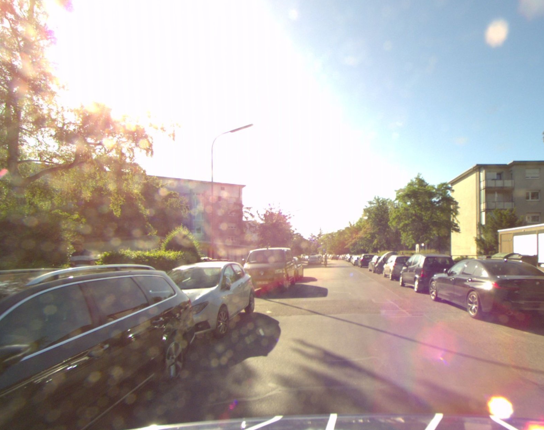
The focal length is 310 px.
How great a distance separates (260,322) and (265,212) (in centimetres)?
5136

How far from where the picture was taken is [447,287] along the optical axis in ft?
25.7

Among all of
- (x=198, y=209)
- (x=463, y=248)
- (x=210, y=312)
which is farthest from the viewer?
(x=198, y=209)

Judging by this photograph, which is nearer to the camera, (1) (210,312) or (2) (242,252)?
(1) (210,312)

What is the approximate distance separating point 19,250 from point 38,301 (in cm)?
781

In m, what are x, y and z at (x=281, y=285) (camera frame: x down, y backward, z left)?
(2.94, -12.77, -0.46)

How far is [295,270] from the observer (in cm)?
1639

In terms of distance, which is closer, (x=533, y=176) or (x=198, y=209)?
(x=533, y=176)

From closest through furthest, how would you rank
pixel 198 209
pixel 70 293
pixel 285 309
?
pixel 70 293
pixel 285 309
pixel 198 209

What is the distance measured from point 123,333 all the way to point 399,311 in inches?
282

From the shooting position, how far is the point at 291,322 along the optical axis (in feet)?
24.3

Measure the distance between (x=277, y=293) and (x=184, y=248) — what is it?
20.3 feet

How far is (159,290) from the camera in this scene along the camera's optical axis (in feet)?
14.6

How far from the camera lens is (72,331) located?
8.92 ft

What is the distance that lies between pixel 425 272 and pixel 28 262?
1208 centimetres

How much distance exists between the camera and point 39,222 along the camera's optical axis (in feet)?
32.6

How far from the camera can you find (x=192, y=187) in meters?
66.3

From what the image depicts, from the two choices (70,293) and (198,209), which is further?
(198,209)

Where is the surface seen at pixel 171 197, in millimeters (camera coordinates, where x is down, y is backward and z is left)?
(-2304, -52310, 14547)

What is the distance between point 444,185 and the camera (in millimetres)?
35605

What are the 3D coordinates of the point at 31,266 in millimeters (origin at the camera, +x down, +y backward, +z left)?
(1405, -9185, 5923)

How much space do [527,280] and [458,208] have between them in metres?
34.3

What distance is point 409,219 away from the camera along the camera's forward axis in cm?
3626
